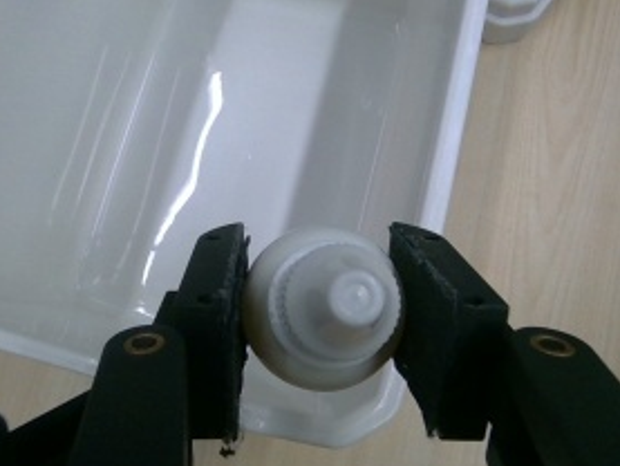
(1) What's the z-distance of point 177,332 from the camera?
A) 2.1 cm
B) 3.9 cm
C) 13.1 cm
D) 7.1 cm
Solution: D
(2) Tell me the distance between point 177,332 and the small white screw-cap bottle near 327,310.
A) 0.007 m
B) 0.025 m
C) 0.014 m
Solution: B
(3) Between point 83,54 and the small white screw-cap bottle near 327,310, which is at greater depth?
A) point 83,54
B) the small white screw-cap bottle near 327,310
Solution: A
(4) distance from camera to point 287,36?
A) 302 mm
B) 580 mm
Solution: A
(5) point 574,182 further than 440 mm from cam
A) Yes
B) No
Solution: B
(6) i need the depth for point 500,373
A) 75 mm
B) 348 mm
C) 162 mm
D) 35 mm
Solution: A
